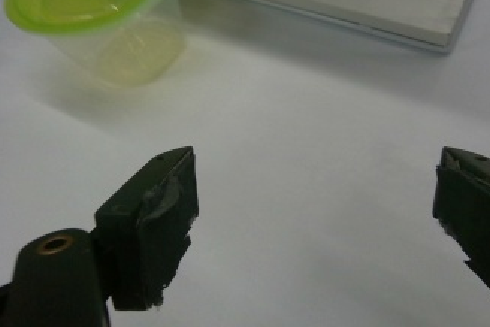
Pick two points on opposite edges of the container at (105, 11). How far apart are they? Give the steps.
Real span ~ 10.6 cm
Edges: (20, 27), (180, 27)
Span in pixels = 180 - 20 = 160 px
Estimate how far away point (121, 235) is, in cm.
6.5
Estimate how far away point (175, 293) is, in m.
0.156
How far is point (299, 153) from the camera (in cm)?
18.8
